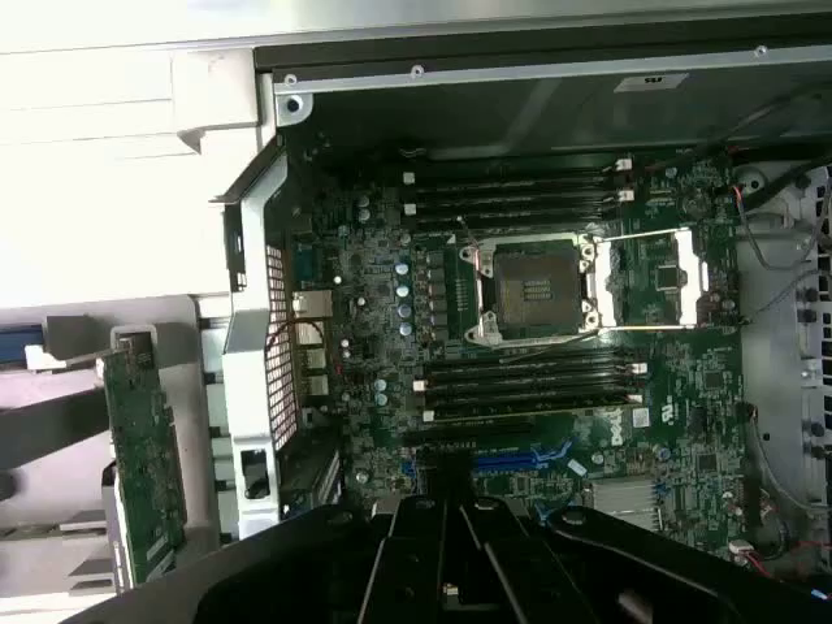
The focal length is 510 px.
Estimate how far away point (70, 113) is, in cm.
36.3
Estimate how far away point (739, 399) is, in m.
0.358
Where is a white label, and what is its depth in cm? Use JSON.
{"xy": [640, 415], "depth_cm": 35.6}
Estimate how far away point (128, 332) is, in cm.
32.2
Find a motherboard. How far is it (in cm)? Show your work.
Pixel: (529, 317)
Edge pixels: (303, 367), (740, 352)
Size in pixels = √((740 − 303)² + (367 − 352)²) = 437 px
Actual size ≈ 30.3 cm
Distance from the camera = focal length × actual size / size in pixels = 510 × 30.3 / 437 = 35.4 cm
